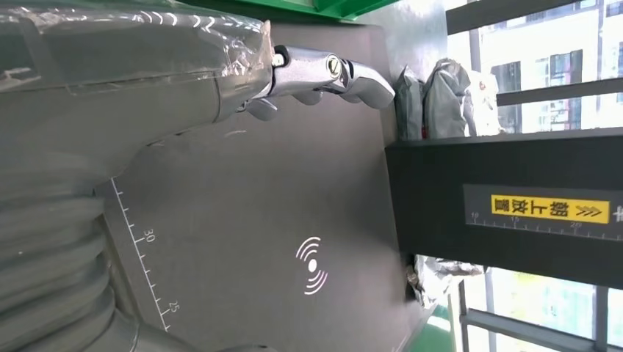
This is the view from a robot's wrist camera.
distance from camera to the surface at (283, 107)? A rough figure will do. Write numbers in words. twenty-seven centimetres
